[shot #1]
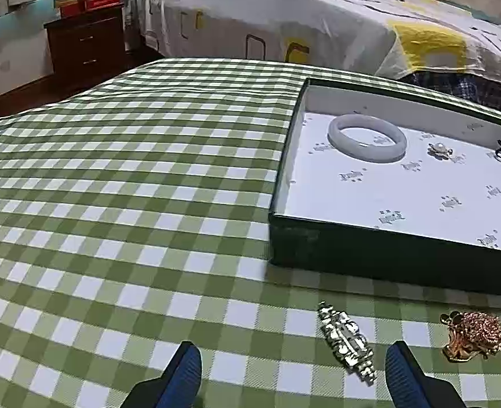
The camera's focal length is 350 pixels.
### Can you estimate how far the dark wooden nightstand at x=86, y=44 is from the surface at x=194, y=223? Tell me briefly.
Just about 205.4 centimeters.

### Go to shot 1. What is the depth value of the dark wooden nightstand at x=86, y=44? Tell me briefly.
Estimated at 176.1 centimeters.

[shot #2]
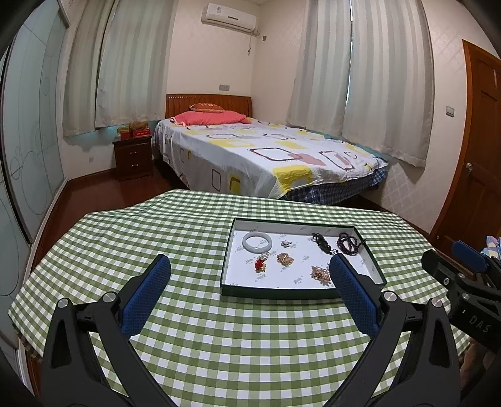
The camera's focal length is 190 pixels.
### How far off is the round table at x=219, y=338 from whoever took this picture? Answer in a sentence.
It's roughly 23.9 centimeters from the lens.

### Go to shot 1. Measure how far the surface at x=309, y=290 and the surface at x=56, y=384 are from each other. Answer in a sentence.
The distance is about 13.6 centimeters.

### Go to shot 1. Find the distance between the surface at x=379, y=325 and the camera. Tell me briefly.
15.6 centimeters, roughly.

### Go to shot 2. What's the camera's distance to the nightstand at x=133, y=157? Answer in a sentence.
That's 185.3 centimeters.

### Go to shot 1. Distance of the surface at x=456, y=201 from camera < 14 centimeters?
no

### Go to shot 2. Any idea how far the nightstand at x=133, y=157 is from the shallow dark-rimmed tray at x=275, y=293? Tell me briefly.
Roughly 217.1 centimeters in a straight line.

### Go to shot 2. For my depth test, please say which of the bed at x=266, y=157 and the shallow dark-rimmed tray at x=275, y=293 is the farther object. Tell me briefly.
Looks like the bed.

